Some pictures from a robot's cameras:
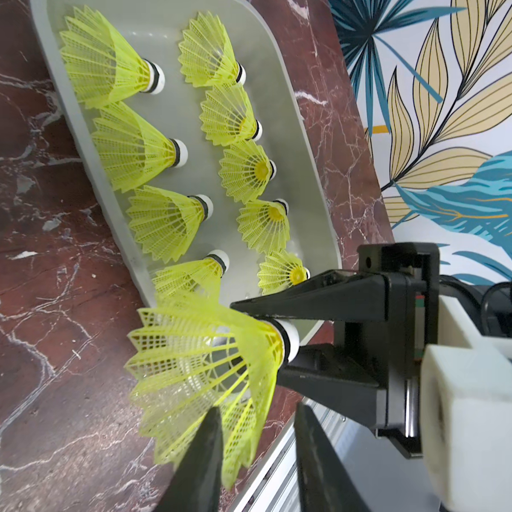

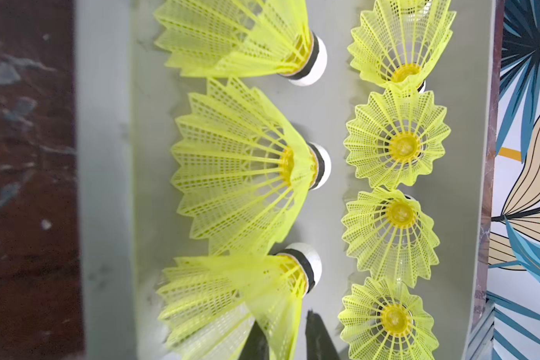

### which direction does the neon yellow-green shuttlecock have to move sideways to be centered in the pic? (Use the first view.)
right

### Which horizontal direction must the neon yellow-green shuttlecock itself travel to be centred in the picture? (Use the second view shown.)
left

